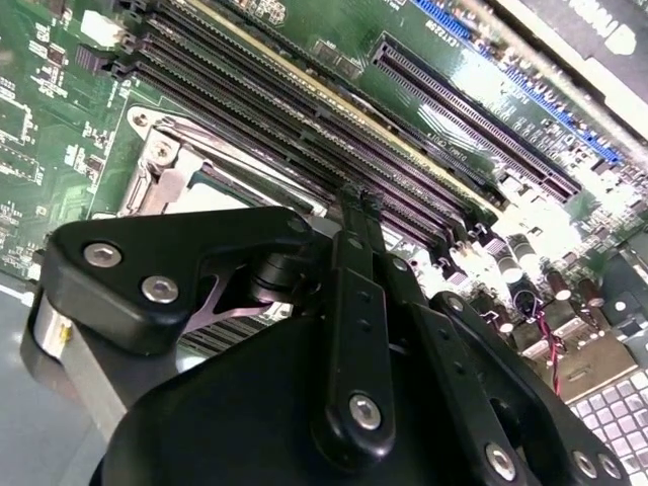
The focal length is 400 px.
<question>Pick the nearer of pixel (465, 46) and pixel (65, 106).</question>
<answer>pixel (465, 46)</answer>
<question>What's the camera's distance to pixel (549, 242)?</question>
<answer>about 16.9cm</answer>
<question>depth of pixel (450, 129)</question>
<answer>about 14.2cm</answer>
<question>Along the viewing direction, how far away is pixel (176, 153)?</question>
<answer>about 15.0cm</answer>
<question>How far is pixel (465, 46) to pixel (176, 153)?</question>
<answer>about 10.7cm</answer>
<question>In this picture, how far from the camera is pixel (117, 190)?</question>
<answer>about 16.7cm</answer>
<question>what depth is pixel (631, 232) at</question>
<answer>about 16.3cm</answer>
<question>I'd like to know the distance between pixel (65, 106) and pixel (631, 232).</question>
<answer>about 22.8cm</answer>
